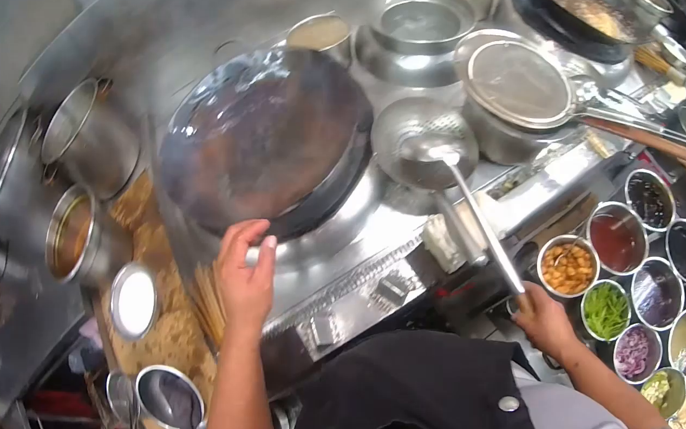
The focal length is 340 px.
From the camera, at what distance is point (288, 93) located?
0.721m

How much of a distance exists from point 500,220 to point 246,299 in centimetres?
48.9

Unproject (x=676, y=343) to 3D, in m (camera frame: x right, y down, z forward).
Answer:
(0.706, 0.304, 0.415)

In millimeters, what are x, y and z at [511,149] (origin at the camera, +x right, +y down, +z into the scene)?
(421, -171, 763)

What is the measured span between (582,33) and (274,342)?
47.75 inches

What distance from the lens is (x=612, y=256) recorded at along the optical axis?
554mm

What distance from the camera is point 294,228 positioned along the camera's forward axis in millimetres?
641

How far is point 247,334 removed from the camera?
0.370 meters

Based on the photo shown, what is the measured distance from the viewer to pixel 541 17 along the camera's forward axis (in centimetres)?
77.3

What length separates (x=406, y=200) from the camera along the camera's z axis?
750mm

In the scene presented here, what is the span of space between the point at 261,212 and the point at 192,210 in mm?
159

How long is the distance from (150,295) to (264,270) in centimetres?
42.4

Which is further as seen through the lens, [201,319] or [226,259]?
[201,319]

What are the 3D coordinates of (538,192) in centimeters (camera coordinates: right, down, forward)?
(41.5, -4.8, 62.7)

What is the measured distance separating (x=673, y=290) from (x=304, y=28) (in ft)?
3.847

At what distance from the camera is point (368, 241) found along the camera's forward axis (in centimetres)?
73.9

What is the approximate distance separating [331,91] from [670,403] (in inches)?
39.36

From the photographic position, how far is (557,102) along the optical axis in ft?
1.963

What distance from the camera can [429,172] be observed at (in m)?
0.730
